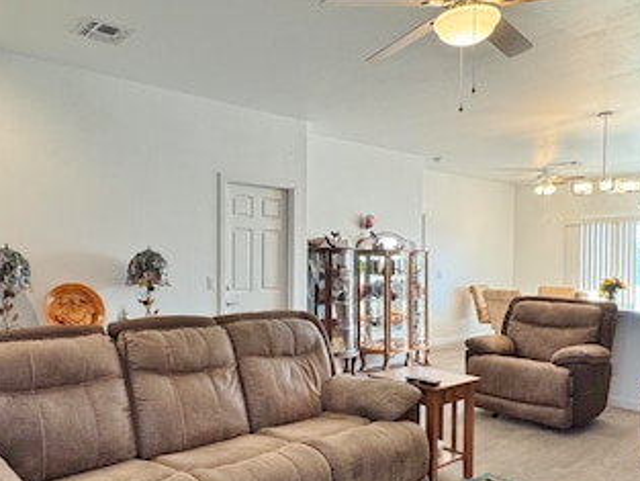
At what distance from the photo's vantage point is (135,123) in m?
4.27

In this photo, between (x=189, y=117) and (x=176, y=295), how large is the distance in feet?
4.99

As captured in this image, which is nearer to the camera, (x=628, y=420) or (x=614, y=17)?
(x=614, y=17)

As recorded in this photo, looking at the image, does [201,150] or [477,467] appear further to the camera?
[201,150]

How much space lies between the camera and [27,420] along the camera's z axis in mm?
1963

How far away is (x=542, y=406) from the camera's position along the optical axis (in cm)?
438

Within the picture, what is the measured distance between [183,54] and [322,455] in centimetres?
279

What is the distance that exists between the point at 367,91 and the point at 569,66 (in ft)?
4.79

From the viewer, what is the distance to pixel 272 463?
2147mm

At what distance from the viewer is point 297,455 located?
2251 millimetres

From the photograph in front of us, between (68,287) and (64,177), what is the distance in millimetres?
813

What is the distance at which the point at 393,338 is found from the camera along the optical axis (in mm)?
6768

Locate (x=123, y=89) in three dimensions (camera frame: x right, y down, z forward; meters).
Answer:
(-1.56, -1.18, 4.21)

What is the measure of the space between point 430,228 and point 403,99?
151 inches

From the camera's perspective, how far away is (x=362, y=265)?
6.48 metres

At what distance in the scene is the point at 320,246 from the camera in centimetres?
614

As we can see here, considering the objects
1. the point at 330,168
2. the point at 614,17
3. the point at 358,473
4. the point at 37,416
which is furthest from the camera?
the point at 330,168

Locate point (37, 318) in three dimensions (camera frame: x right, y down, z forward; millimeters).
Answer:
(-2037, 562, 3690)

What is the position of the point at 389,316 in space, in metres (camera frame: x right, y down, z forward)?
(0.80, 0.94, 6.72)

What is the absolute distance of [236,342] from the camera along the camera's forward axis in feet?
9.41

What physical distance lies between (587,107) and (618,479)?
3299 millimetres

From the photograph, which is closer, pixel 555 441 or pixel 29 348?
pixel 29 348

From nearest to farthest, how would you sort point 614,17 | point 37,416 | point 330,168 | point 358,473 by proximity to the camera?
point 37,416 → point 358,473 → point 614,17 → point 330,168
